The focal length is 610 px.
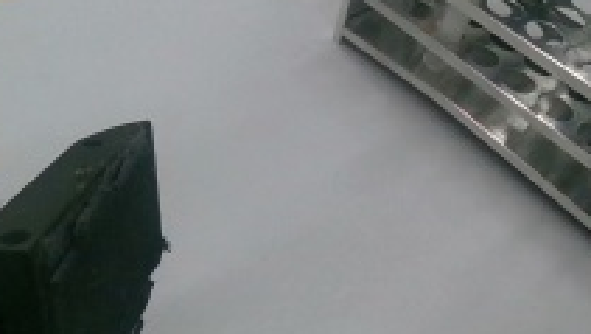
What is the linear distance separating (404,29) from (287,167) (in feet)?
0.329

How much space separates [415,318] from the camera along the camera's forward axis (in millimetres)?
255

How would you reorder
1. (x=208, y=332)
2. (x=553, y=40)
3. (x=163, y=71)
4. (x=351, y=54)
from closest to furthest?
(x=208, y=332) < (x=553, y=40) < (x=163, y=71) < (x=351, y=54)

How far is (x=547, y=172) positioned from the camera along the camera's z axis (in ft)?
0.973

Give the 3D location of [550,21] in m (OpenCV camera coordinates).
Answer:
(0.125, -0.071, 0.289)

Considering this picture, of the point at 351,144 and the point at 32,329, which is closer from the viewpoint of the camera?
the point at 32,329

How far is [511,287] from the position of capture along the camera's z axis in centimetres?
27.3

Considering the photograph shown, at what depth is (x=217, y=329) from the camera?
0.240 meters

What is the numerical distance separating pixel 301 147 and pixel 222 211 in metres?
0.057

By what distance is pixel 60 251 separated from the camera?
7.1 centimetres

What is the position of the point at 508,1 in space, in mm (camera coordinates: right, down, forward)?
(107, -83, 297)

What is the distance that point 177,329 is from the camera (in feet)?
0.779

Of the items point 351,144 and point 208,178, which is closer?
point 208,178

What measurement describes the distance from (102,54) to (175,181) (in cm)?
9.6

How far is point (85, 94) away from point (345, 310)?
16.9 centimetres

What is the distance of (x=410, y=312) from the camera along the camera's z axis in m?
0.257

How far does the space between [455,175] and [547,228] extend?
0.172 feet

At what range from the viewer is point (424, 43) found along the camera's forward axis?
0.319m

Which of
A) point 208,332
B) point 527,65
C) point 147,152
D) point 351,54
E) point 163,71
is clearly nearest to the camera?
point 147,152

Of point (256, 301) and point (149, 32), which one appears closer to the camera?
point (256, 301)

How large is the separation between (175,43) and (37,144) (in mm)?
99

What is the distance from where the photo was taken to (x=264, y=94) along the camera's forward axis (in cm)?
33.1

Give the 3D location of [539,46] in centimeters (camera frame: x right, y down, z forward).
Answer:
(11.3, -5.6, 27.4)
